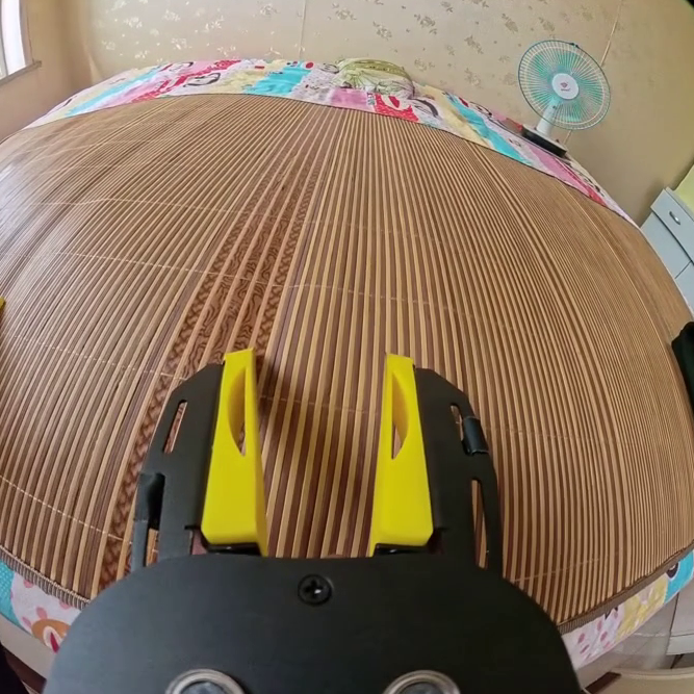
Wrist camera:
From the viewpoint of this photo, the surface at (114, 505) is 9.3 centimetres away.
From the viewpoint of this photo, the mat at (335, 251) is 21.2 centimetres away.
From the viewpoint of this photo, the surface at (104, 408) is 11.6 centimetres away.
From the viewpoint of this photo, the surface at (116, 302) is 14.9 centimetres away.
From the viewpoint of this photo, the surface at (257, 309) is 16.9 centimetres away.
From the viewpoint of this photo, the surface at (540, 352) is 20.9 centimetres away.
